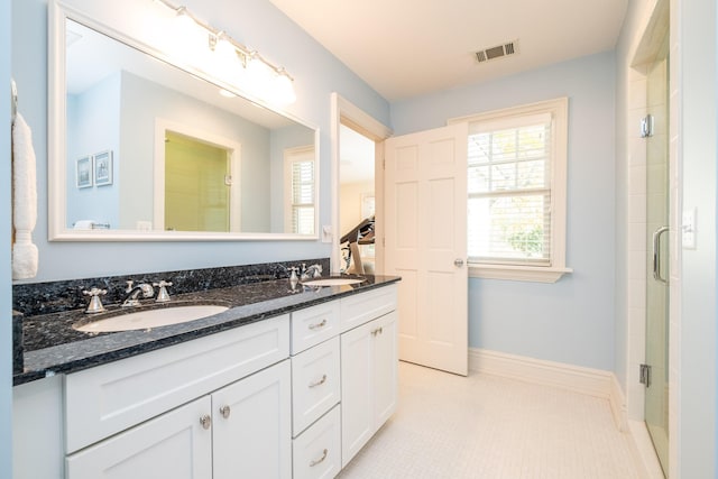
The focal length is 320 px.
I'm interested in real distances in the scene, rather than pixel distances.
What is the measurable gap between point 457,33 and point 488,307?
213 centimetres

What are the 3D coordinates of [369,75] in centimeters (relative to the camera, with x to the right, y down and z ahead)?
(9, -137, 271)

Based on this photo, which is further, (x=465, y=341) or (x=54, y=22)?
(x=465, y=341)

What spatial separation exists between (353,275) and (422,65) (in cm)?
174

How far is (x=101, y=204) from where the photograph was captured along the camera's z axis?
1146 millimetres

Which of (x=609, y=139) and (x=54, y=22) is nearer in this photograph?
(x=54, y=22)

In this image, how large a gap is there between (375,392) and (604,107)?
2.56 meters

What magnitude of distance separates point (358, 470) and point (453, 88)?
9.75 ft

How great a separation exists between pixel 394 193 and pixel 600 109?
1.69 metres

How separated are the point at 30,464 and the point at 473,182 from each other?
2.94 m

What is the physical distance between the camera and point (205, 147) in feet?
5.05

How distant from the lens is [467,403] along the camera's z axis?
88.9 inches

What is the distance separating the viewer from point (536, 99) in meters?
2.60

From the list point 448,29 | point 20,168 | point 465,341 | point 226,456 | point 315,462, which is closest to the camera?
point 20,168

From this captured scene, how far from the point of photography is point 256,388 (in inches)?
41.2

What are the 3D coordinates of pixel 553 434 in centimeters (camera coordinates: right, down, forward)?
(114, 115, 190)

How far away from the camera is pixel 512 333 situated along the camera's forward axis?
2715 mm

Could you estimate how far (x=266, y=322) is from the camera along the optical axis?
43.0 inches

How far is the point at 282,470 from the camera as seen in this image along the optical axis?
1140mm

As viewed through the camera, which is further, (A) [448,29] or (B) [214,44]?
(A) [448,29]

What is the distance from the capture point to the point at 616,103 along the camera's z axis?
7.50 feet

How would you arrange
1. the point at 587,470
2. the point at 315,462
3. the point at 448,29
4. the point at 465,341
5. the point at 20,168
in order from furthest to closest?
the point at 465,341, the point at 448,29, the point at 587,470, the point at 315,462, the point at 20,168

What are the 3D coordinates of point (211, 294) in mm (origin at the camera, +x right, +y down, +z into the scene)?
(-631, 235, 1380)
